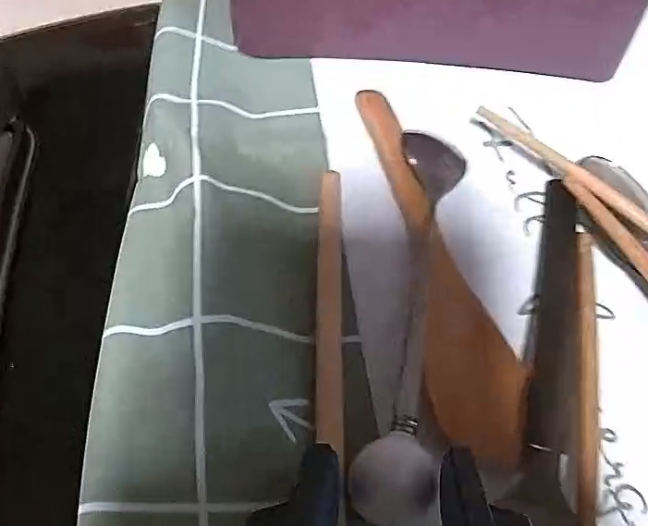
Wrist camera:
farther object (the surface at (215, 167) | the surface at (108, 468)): the surface at (215, 167)
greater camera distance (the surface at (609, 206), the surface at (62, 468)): the surface at (609, 206)
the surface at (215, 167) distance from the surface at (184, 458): 4 inches
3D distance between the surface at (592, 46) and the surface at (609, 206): 3 inches
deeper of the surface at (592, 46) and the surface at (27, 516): the surface at (592, 46)
